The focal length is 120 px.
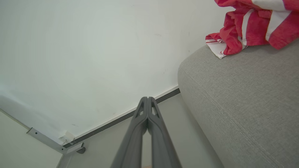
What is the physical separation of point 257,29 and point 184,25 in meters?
0.45

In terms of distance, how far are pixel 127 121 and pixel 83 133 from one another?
0.41m

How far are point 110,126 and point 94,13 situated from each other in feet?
2.66

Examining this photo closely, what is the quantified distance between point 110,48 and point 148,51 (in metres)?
0.22

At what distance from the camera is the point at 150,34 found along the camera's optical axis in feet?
2.06

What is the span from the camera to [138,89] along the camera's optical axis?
81.4 centimetres

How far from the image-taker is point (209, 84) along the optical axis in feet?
0.98

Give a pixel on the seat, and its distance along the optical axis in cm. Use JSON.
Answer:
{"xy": [245, 107], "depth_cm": 20.7}

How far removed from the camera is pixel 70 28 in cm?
57.6

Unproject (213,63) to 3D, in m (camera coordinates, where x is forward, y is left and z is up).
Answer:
(0.328, -0.188, 0.087)

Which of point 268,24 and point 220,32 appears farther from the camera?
point 220,32

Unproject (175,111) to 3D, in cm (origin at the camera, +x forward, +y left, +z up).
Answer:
(74.8, -17.3, -12.0)

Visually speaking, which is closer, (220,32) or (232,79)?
(232,79)

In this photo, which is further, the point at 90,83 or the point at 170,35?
the point at 90,83

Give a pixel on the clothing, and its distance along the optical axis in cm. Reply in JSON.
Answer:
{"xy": [252, 23], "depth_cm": 23.9}

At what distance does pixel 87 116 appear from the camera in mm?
900

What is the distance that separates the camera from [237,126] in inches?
8.16

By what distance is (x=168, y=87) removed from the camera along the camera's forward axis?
32.72 inches

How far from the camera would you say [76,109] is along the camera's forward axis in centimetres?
85.2
